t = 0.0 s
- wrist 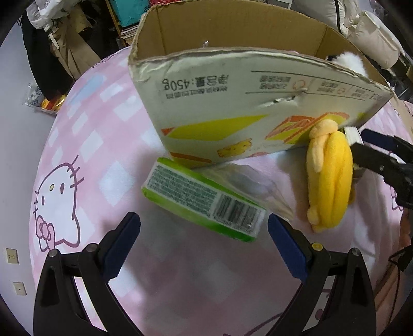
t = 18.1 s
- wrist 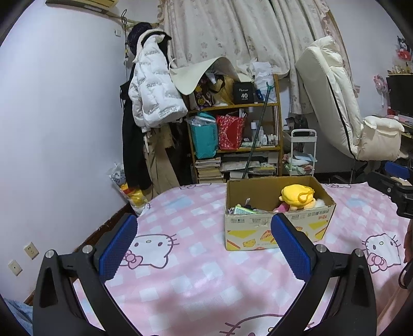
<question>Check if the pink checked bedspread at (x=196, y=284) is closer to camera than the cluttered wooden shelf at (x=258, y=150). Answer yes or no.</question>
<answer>yes</answer>
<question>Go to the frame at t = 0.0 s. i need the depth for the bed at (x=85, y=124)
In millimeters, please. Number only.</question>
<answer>182</answer>
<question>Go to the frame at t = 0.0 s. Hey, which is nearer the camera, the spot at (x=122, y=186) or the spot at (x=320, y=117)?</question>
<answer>spot at (x=320, y=117)</answer>
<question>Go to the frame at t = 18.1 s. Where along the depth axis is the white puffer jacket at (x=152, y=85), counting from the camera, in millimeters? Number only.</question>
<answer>808</answer>
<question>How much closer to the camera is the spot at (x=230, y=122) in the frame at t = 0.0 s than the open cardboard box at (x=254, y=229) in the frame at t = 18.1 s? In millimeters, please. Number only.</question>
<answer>199</answer>
